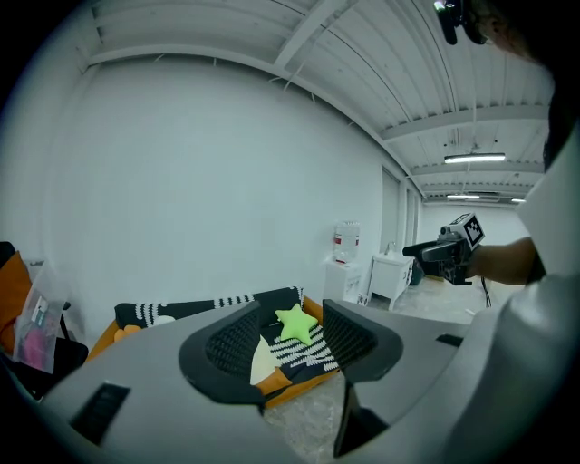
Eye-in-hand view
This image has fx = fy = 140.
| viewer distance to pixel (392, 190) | 2.738 metres. |
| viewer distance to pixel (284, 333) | 0.869 metres. |
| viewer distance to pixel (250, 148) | 0.992 metres. |
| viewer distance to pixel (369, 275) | 2.025 metres. |
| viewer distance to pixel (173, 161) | 0.722 metres. |
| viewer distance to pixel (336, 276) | 1.349 metres. |
